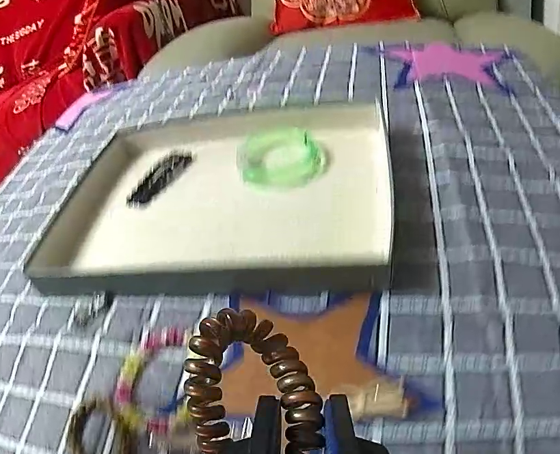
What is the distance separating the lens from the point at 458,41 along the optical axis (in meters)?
0.878

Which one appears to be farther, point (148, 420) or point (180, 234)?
point (180, 234)

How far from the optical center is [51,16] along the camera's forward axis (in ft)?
4.993

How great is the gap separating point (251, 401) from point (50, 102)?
1325mm

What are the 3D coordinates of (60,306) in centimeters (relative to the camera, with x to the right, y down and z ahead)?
(-18.7, 6.0, 31.7)

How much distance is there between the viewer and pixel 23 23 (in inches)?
61.35

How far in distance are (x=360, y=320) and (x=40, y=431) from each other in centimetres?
23.6

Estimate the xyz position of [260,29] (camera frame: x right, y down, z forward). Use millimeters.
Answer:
(-61, -576, 1118)

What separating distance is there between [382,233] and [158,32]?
108.9 centimetres

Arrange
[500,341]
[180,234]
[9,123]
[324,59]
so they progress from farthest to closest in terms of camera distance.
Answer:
[9,123] > [324,59] > [180,234] > [500,341]

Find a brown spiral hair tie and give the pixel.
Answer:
[241,377]

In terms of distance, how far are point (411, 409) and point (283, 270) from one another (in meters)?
0.113

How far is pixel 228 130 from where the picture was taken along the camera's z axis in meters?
0.439

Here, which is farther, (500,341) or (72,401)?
(72,401)

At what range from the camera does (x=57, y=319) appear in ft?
1.011

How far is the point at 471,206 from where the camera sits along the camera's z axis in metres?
0.311

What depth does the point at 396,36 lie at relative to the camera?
3.040ft

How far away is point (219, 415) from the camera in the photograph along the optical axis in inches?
4.55
